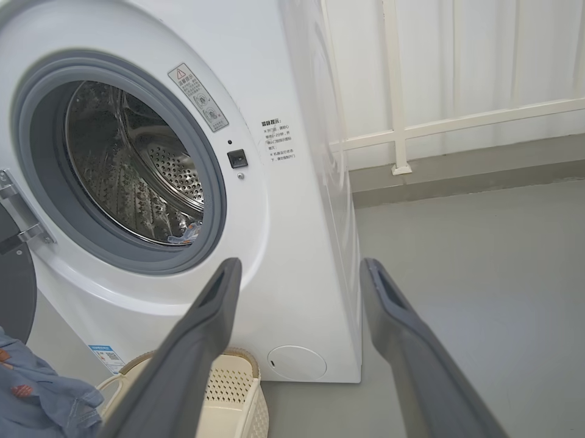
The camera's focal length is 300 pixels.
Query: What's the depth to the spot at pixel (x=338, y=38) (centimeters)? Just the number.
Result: 95.0
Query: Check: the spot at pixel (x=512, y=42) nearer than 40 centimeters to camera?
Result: No.
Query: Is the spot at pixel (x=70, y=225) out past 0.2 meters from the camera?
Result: Yes.
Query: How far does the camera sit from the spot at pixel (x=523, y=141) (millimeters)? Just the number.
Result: 1054
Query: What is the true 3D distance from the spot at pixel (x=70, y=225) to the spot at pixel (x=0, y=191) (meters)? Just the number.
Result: 0.104
